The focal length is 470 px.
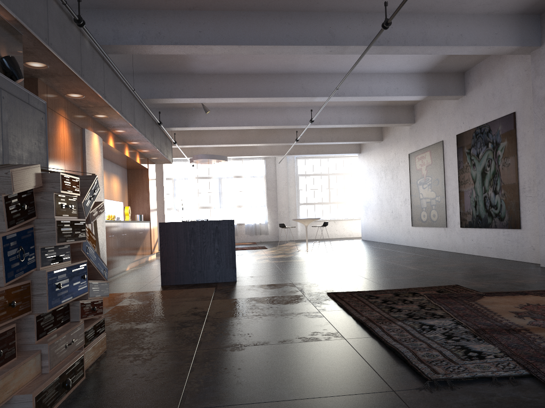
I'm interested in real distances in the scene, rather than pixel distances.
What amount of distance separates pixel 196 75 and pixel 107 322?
20.8ft

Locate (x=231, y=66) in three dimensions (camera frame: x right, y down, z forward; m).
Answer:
(-1.19, -2.89, 9.22)

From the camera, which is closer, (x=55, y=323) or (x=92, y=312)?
(x=55, y=323)

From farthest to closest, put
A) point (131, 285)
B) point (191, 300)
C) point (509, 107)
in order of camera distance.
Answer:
point (509, 107) → point (131, 285) → point (191, 300)

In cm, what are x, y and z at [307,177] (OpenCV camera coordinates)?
(68, -171, 2164)

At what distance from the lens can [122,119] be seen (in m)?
7.89

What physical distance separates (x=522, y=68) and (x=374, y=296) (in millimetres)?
5488

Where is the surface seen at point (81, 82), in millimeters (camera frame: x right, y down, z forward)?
(-2595, -1623, 5797)

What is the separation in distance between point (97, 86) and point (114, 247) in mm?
3483

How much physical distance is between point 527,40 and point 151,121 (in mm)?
7453

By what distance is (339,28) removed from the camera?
22.9 ft

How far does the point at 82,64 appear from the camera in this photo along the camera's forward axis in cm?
567

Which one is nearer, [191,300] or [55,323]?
[55,323]

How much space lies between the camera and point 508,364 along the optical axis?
2.75m

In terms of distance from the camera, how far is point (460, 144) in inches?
415

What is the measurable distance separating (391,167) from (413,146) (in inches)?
75.3

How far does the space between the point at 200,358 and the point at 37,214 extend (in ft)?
4.55

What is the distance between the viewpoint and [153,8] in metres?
6.62

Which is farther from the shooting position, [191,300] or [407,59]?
[407,59]

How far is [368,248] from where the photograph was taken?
1346 cm

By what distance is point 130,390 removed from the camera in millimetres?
2624

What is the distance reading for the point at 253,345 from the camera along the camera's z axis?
3.49 metres

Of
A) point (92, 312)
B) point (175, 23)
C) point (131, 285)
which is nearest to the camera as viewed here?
point (92, 312)
